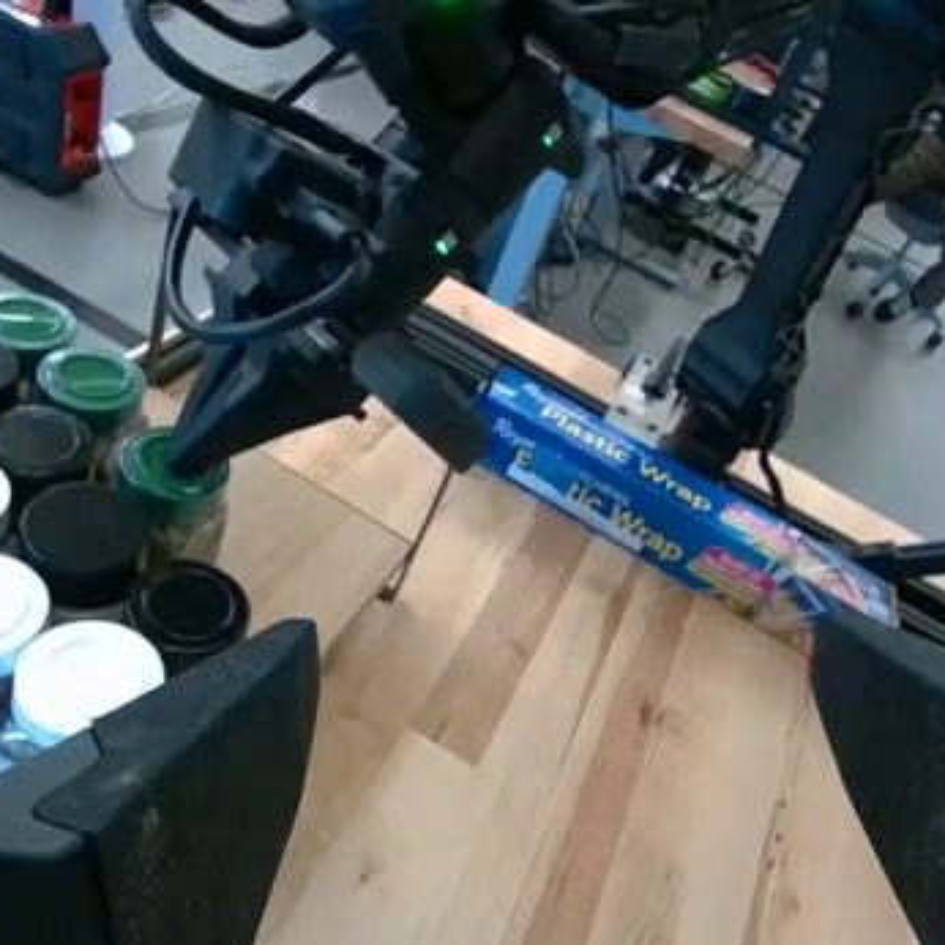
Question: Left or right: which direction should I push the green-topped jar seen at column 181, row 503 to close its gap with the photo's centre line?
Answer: Right

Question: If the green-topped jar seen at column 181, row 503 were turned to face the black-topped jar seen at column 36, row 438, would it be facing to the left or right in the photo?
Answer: Left

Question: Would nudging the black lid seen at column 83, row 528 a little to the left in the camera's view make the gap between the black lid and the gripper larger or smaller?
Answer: Larger

